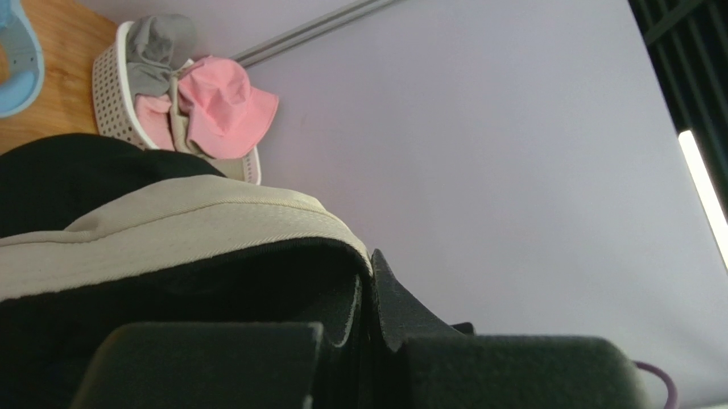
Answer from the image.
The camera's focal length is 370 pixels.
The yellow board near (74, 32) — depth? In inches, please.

23 in

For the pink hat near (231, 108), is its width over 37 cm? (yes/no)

no

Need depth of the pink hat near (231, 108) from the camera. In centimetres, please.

76 cm

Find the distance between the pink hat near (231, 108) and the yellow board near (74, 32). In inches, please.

10 in

